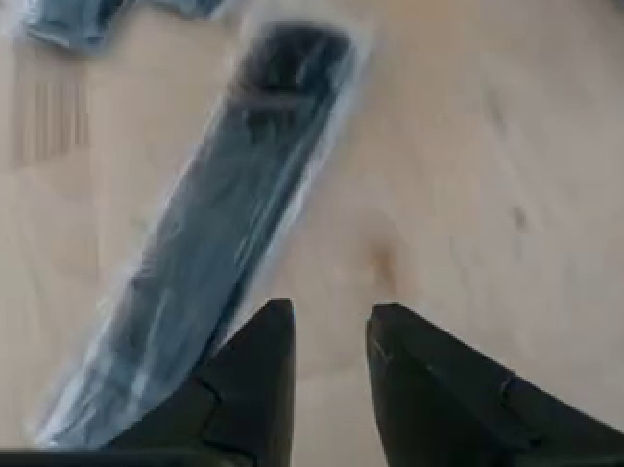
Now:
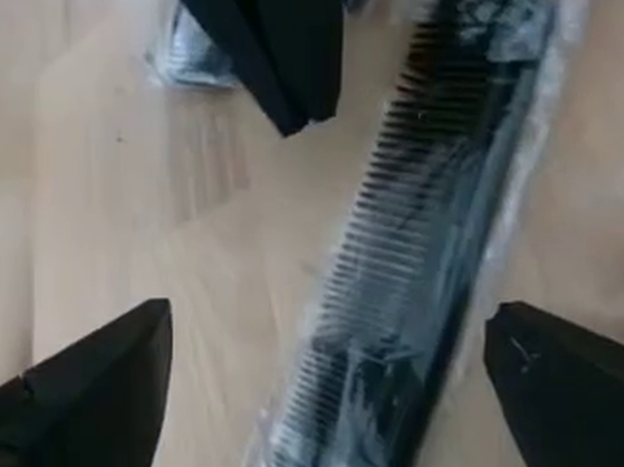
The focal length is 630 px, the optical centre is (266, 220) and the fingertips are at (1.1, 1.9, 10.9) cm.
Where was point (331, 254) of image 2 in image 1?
[156, 213]
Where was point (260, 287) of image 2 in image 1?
[89, 232]
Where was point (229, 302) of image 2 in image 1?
[58, 242]
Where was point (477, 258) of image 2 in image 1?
[269, 232]
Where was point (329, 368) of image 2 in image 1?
[143, 304]
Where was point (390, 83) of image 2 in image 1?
[227, 85]
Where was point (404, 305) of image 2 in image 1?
[210, 261]
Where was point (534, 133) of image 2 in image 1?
[324, 146]
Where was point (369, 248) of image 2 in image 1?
[189, 214]
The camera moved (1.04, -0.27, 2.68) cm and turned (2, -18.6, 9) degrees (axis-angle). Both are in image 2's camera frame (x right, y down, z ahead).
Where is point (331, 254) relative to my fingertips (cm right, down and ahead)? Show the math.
Match in image 1: (156, 213)
Lens distortion: small
With the camera's turn undone = (156, 213) rotated by (-2, 18.6, -9) degrees = (364, 236)
Disparity in x = 364 - 331 = 33 px
Pixels from centre = 364 - 266 = 98 px
Depth = (focal length * move right - pixels from centre * move ahead) / disparity = (630 * 1.04 - 98 * 2.68) / 33 = (655.2 - 262.64) / 33 = 392.56 / 33 = 11.9 cm
Right of the camera = (x - centre x) * depth / focal length = (331 - 266) * 11.9 / 630 = 1.2 cm
Down from the camera = (y - centre y) * depth / focal length = (254 - 220) * 11.9 / 630 = 0.6 cm
Offset = (right, down, depth) - fingertips = (1.2, 0.6, 11.9) - (1.1, 1.9, 10.9) = (0.1, -1.3, 1.0) cm
Between the fingers? maybe
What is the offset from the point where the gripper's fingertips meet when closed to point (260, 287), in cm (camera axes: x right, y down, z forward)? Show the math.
Match in image 1: (89, 232)
Lens distortion: small
With the camera's turn undone = (89, 232) rotated by (-2, 18.6, -9) degrees = (303, 264)
Disparity in x = 303 - 260 = 43 px
Pixels from centre = 303 - 266 = 37 px
Depth = (focal length * move right - pixels from centre * move ahead) / disparity = (630 * 1.04 - 37 * 2.68) / 43 = (655.2 - 99.16) / 43 = 556.04 / 43 = 12.9 cm
Right of the camera = (x - centre x) * depth / focal length = (260 - 266) * 12.9 / 630 = -0.1 cm
Down from the camera = (y - centre y) * depth / focal length = (287 - 220) * 12.9 / 630 = 1.4 cm
Offset = (right, down, depth) - fingertips = (-0.1, 1.4, 12.9) - (1.1, 1.9, 10.9) = (-1.2, -0.5, 2.0) cm
Between the fingers? no
